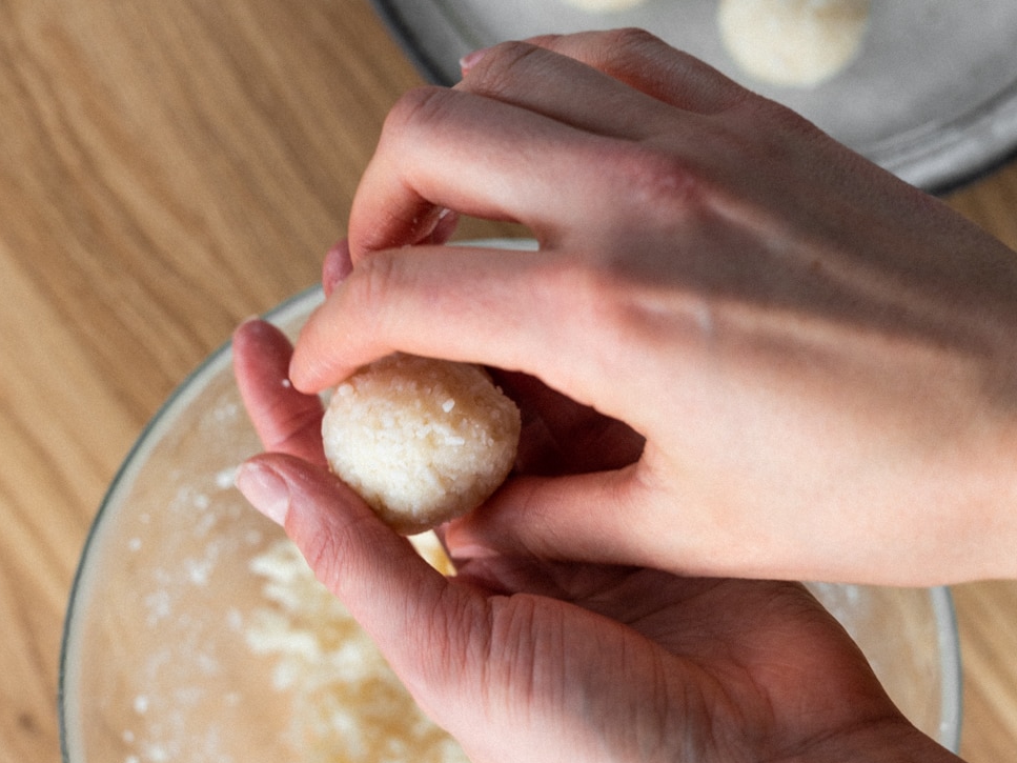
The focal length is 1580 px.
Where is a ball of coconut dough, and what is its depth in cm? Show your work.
Pixel: (420, 438)
Edge pixels: (323, 432), (515, 444)
Apparent size = √((515 - 323)² + (444 - 432)²) = 192 px
Real size ≈ 3.6 cm
Distance = focal length × real size / apparent size = 1580 × 3.6 / 192 = 29.6 cm
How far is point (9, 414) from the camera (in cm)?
36.8
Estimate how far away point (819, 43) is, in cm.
36.6
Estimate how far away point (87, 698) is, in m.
0.34
